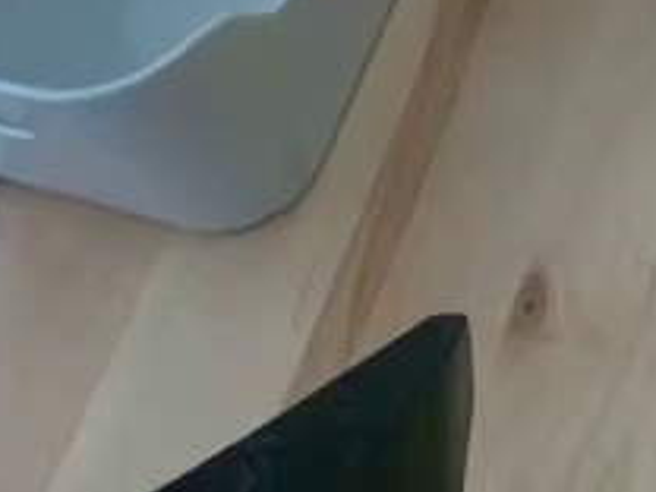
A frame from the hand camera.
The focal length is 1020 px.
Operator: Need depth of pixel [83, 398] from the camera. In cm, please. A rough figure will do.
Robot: 26
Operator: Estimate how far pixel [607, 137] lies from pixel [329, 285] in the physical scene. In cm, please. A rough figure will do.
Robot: 8
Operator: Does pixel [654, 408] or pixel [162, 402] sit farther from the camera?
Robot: pixel [162, 402]
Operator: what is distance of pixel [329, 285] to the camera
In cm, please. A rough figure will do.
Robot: 26
